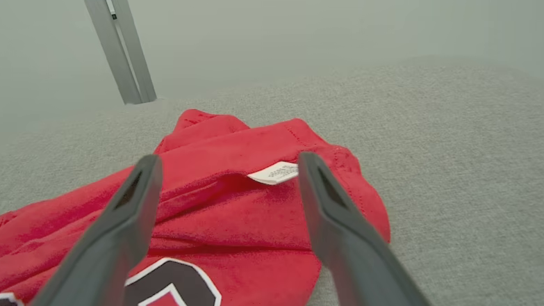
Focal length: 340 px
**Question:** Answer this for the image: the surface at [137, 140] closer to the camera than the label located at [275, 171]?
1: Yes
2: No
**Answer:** 2

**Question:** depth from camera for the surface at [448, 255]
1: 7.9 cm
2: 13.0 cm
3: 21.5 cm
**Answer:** 3

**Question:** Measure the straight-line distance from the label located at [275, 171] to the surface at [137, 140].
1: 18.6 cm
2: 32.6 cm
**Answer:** 1

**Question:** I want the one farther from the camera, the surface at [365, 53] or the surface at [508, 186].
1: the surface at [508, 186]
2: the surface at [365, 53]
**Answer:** 2

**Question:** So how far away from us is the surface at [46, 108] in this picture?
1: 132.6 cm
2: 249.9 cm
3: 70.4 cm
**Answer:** 3

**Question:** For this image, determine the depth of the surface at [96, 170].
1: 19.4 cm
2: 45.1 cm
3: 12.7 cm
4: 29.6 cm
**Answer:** 4

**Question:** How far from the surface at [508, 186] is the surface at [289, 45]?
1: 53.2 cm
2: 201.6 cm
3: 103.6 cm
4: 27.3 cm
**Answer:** 1

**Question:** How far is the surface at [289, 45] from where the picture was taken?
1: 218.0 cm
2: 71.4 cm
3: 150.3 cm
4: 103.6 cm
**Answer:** 2

